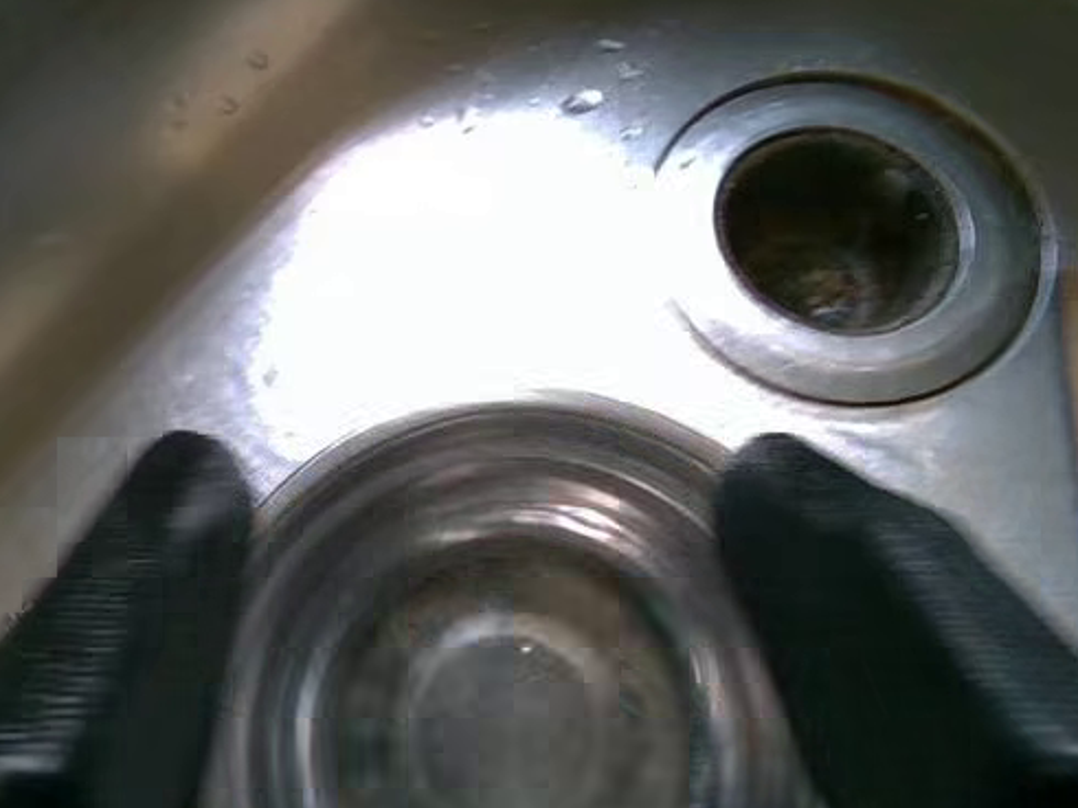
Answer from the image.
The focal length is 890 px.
[request] How wide does the hand have to open to take the drain at (839, 227)? Reply in plain English.
[reply] roughly 9 cm
[request] Find the distance between the bowl at (506, 688) and the camera. Reply in plain English.
[reply] 17 cm, roughly.
[request] How much is the distance from the bowl at (506, 688) to the drain at (839, 227)? Reply in plain English.
[reply] 16 cm or so.
[request] depth from camera for the drain at (839, 227)
Reply in plain English.
[reply] 24 cm, roughly.
